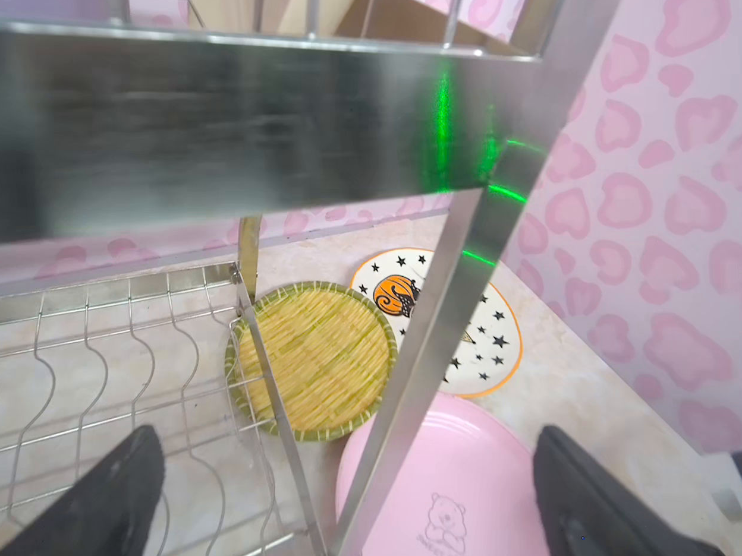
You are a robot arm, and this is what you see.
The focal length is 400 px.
> The yellow woven-pattern plate at pixel 329,336 stays where it is. Does the pink plate at pixel 459,520 need to move up or down in the image to get there? Return JSON.
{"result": "up"}
> Should the gripper move right or left so that it ends up farther from the yellow woven-pattern plate at pixel 329,336? Return JSON.
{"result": "right"}
> Compared with the yellow woven-pattern plate at pixel 329,336, which side is the pink plate at pixel 459,520 on in the image, left or right? Return JSON.
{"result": "right"}
